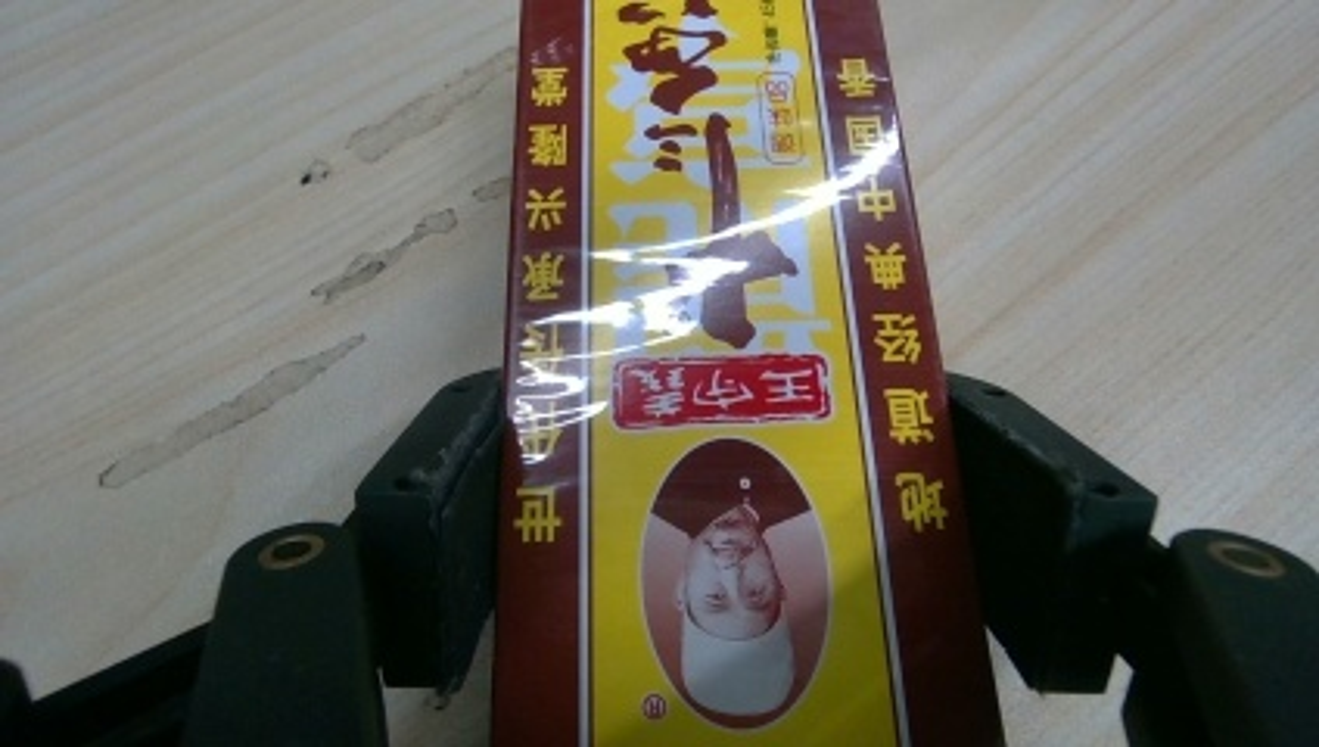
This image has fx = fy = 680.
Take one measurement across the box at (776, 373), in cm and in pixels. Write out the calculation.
True size ≈ 5.1 cm
Edge pixels: (508, 373), (941, 373)
Size in the image = 941 − 508 = 433 px
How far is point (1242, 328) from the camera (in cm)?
11.8
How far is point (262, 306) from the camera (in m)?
0.120
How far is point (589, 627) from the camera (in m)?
0.071
